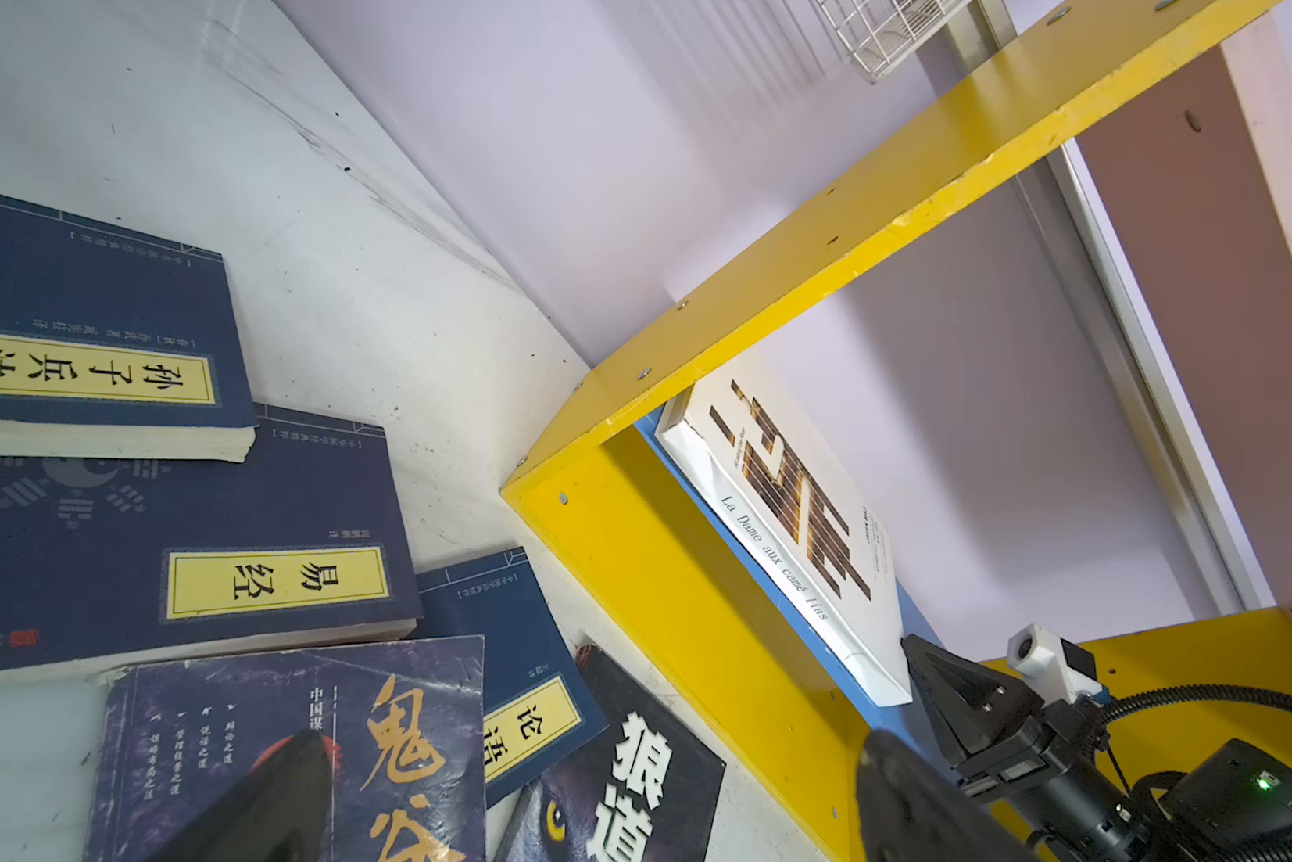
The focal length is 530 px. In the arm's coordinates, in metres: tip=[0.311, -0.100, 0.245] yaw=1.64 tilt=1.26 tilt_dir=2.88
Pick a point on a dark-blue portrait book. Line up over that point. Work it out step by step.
Dark-blue portrait book: pixel (59, 565)
Spot straight below the gripper: (209, 847)
Gap right in the picture ≈ -0.092 m
Gap up in the picture ≈ 0.083 m
Picture right, in the arm's axes = (cos(yaw), sin(yaw)) = (cos(1.64), sin(1.64)) = (-0.069, 0.998)
Picture up, in the arm's axes = (-sin(yaw), cos(yaw)) = (-0.998, -0.069)
Move = gap right × picture right + gap up × picture up = -0.092 × (-0.069, 0.998) + 0.083 × (-0.998, -0.069) = (-0.076, -0.098) m
New position = tip + move = (0.311, -0.100) + (-0.076, -0.098) = (0.235, -0.198) m
Length of the move = √((-0.076)² + (-0.098)²) = 0.124 m
Lined up to begin with (within 0.02 m)? 0.124 ≥ 0.02, so no
